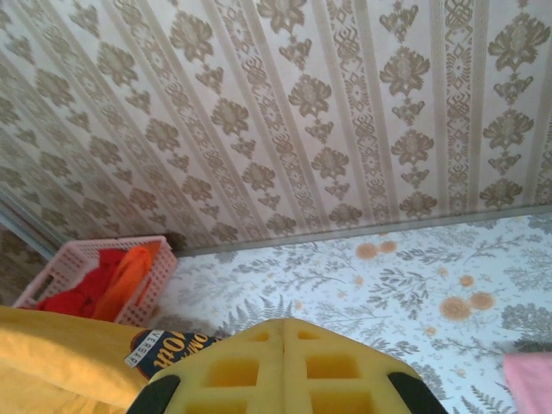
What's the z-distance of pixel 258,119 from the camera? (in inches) 22.4 in from the camera.
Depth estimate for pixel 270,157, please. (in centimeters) 62.2 cm or so.
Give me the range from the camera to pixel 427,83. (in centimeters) It's about 48.9 cm away.
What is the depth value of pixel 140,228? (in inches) Looks like 32.6 in.
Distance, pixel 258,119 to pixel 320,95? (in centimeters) About 11.2 cm.
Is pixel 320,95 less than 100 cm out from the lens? yep
